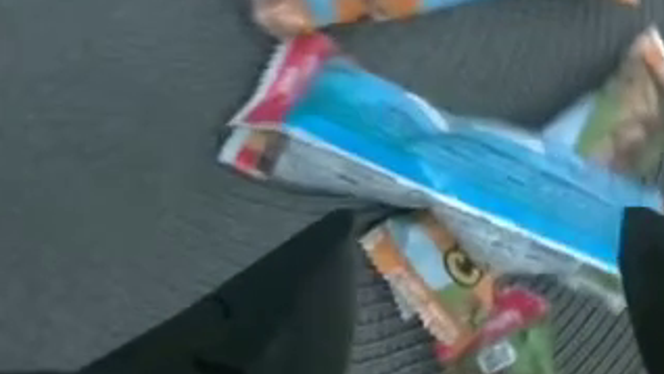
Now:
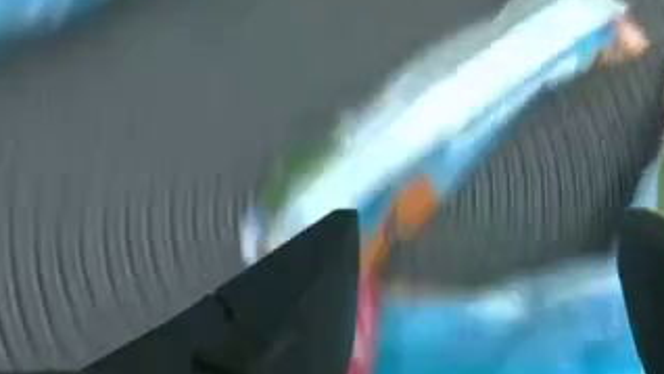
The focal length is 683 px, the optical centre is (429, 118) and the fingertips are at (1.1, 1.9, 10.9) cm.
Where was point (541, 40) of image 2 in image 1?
out of view
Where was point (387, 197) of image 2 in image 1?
out of view
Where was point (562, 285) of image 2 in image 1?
[485, 125]
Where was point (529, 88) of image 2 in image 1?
out of view
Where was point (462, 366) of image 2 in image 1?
[379, 130]
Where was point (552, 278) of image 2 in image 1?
[478, 120]
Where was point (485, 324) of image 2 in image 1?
[414, 111]
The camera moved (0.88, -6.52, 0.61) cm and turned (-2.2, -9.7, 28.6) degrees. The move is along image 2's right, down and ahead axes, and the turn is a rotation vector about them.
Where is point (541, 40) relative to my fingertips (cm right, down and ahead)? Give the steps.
Same point in image 1: out of view, so can't triangulate
Estimated depth ≈ 19.2 cm
Right of the camera = (x - centre x) · depth / focal length = (541 - 429) · 19.2 / 683 = 3.1 cm
Down from the camera = (y - centre y) · depth / focal length = (40 - 118) · 19.2 / 683 = -2.2 cm
From the fingertips = (right, down, depth) - fingertips = (3.1, -2.2, 19.2) - (1.1, 1.9, 10.9) = (2.0, -4.1, 8.3) cm
Between the fingers? no
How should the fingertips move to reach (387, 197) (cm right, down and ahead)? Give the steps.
Same point in image 1: out of view, so can't triangulate
Estimated depth ≈ 17.8 cm
Right of the camera = (x - centre x) · depth / focal length = (387 - 429) · 17.8 / 683 = -1.1 cm
Down from the camera = (y - centre y) · depth / focal length = (197 - 118) · 17.8 / 683 = 2.1 cm
From the fingertips = (right, down, depth) - fingertips = (-1.1, 2.1, 17.8) - (1.1, 1.9, 10.9) = (-2.2, 0.2, 6.9) cm
Between the fingers? no
